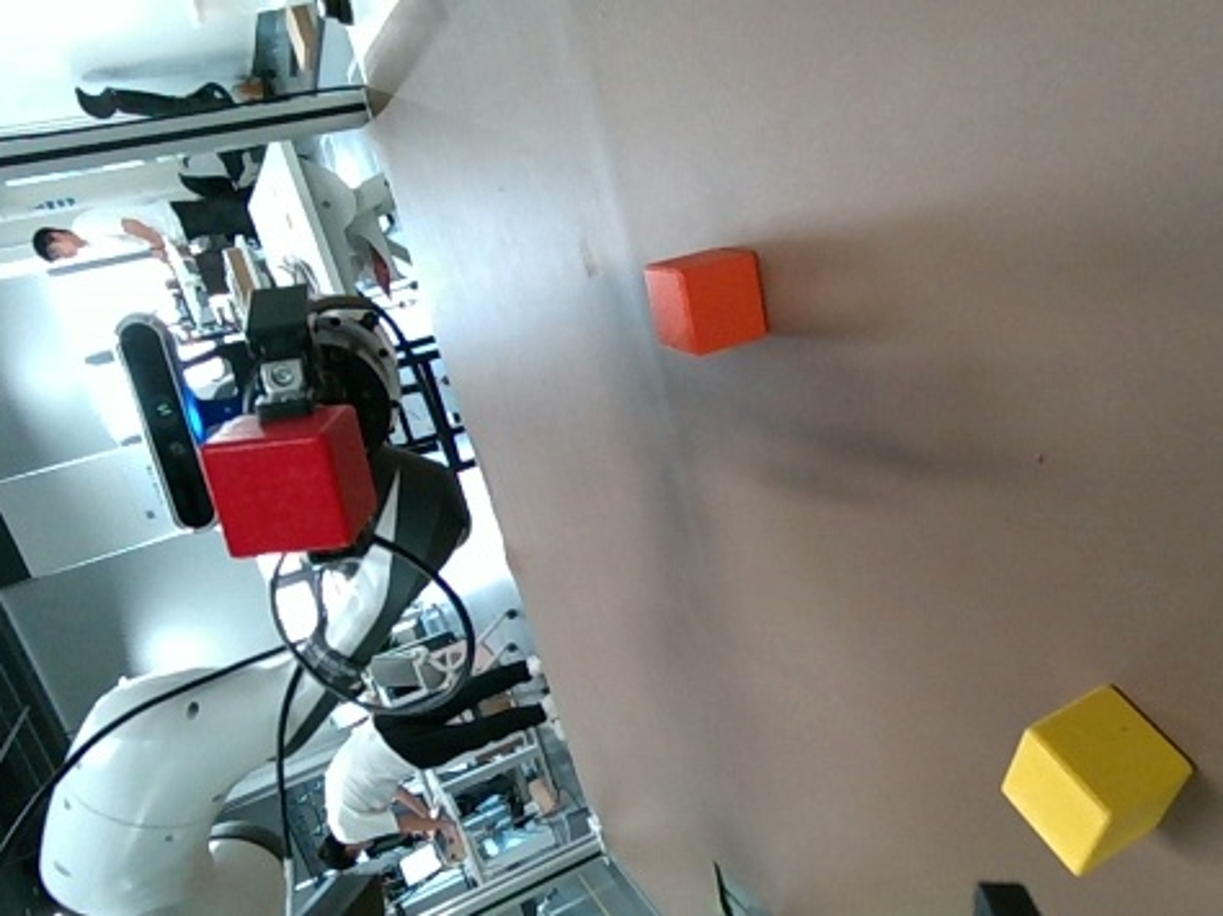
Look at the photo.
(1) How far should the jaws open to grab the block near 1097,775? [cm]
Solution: 6.4 cm
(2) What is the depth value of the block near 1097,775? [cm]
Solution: 39.7 cm
